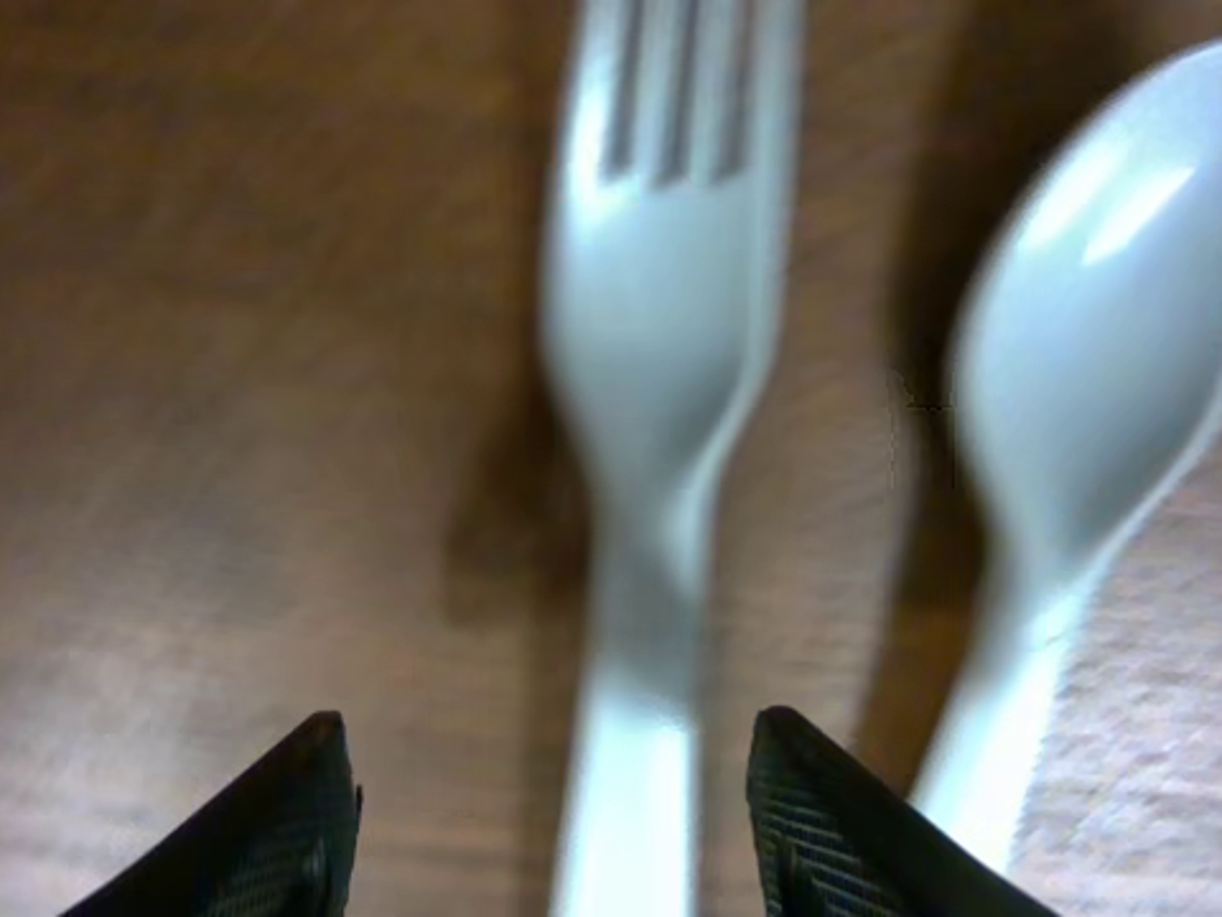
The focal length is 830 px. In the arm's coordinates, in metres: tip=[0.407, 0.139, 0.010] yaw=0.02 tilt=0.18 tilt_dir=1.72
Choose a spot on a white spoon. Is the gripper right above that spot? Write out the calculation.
White spoon: at (1126, 294)
Where the gripper would land: (557, 665)
Offset right in the image ≈ 0.065 m
Offset up in the image ≈ 0.052 m
Image right, in the arm's axes = (cos(yaw), sin(yaw)) = (cos(0.02), sin(0.02)) = (1.000, 0.020)
Image up, in the arm's axes = (-sin(yaw), cos(yaw)) = (-0.020, 1.000)
Move = offset right × image right + offset up × image up = 0.065 × (1.000, 0.020) + 0.052 × (-0.020, 1.000) = (0.064, 0.053) m
Target = tip + move = (0.407, 0.139) + (0.064, 0.053) = (0.471, 0.192) m
Distance to move = √(0.064² + 0.053²) = 0.083 m
Lined up (within 0.02 m)? 0.083 ≥ 0.02, so no
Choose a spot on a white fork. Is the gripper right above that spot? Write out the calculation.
White fork: at (673, 182)
Where the gripper would land: (557, 665)
Offset right in the image ≈ 0.013 m
Offset up in the image ≈ 0.063 m
Image right, in the arm's axes = (cos(yaw), sin(yaw)) = (cos(0.02), sin(0.02)) = (1.000, 0.020)
Image up, in the arm's axes = (-sin(yaw), cos(yaw)) = (-0.020, 1.000)
Move = offset right × image right + offset up × image up = 0.013 × (1.000, 0.020) + 0.063 × (-0.020, 1.000) = (0.012, 0.063) m
Target = tip + move = (0.407, 0.139) + (0.012, 0.063) = (0.419, 0.202) m
Distance to move = √(0.012² + 0.063²) = 0.064 m
Lined up (within 0.02 m)? 0.064 ≥ 0.02, so no
